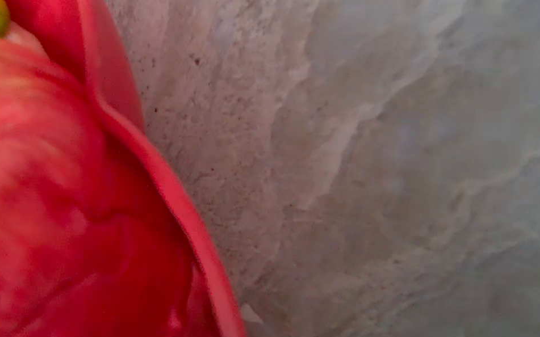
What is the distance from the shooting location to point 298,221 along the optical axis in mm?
100

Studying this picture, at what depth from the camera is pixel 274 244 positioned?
0.104m

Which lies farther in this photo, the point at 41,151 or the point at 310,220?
the point at 310,220

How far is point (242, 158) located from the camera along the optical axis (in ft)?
0.346

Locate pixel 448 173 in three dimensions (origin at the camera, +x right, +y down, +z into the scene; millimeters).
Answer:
(33, 1, 84)

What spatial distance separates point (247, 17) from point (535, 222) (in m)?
0.071

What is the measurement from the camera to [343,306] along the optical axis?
9.7cm

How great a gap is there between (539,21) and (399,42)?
0.80 inches

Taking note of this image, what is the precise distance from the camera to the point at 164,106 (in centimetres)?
11.7

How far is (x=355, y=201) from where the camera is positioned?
3.66 inches

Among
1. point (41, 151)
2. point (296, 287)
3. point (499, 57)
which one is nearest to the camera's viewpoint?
point (41, 151)

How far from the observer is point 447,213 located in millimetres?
85

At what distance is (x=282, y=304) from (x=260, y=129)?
0.044 metres

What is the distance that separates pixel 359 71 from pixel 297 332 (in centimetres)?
6.2

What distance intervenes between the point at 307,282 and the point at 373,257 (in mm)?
18

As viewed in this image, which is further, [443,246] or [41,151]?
[443,246]

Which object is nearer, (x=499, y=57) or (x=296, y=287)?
(x=499, y=57)

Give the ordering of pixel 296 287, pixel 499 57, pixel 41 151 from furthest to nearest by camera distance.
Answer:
pixel 296 287, pixel 499 57, pixel 41 151

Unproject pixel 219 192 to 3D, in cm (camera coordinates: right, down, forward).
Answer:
(-1.6, 0.7, 11.1)

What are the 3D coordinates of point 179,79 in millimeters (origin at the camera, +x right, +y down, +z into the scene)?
(-28, -25, 113)

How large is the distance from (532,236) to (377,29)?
4.5 centimetres

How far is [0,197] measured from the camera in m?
0.046

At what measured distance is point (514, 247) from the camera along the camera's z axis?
0.265ft
